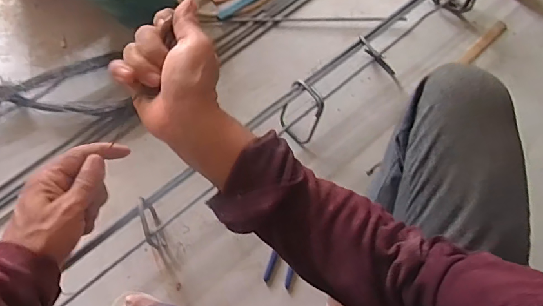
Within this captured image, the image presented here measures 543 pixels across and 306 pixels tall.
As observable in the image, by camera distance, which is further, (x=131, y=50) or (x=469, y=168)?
(x=469, y=168)

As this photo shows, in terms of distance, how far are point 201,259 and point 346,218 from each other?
517mm

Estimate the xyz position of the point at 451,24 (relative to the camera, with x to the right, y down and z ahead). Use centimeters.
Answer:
(42.6, -30.4, 96.3)

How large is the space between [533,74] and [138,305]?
98.3 cm

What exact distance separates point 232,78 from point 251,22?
0.15m

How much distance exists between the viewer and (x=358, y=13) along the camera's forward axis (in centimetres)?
98.4

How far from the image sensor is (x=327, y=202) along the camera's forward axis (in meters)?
0.35

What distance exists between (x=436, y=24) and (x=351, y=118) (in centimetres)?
32.6

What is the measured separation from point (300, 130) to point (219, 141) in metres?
0.53

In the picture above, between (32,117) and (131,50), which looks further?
(32,117)

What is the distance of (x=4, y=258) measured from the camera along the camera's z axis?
314 mm

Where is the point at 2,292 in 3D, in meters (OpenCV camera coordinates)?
(-0.200, 0.104, 0.302)

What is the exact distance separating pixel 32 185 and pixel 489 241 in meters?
0.47

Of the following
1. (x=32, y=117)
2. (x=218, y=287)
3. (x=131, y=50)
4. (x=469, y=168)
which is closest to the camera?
(x=131, y=50)

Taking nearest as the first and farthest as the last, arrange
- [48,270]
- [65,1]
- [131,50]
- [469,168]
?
[48,270] < [131,50] < [469,168] < [65,1]

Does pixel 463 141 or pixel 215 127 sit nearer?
pixel 215 127

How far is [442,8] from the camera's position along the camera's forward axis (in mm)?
962

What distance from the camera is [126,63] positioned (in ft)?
1.18

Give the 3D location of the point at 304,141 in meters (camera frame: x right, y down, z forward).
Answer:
(0.069, -0.024, 0.869)

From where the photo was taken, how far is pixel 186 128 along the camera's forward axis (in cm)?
34.4

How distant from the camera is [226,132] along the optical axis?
34.9cm

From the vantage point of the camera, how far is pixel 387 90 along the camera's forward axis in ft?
3.04

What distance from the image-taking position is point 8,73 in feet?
3.09
